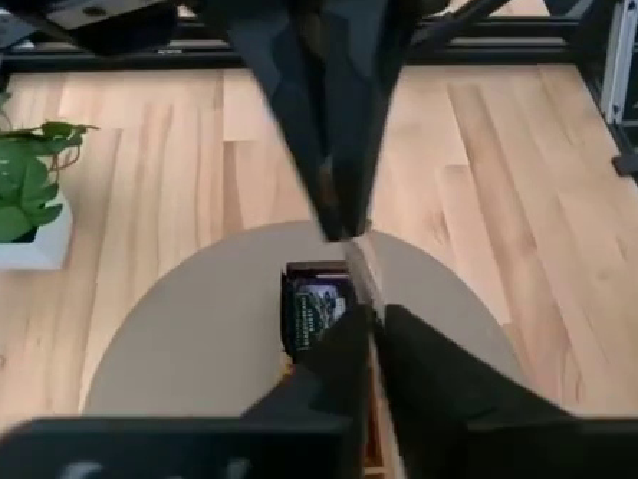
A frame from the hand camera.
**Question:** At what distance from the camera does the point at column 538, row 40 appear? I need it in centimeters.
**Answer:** Somewhere near 63cm.

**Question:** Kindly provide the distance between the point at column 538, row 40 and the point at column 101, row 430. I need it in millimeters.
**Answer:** The distance is about 728mm.

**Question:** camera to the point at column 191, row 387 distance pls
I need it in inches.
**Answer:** Its depth is about 15in.

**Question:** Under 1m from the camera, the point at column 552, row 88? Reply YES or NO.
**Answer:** YES.

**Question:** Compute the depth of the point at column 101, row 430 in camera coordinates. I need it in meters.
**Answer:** The depth is 0.03m.

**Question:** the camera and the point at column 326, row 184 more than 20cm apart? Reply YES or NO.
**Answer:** NO.

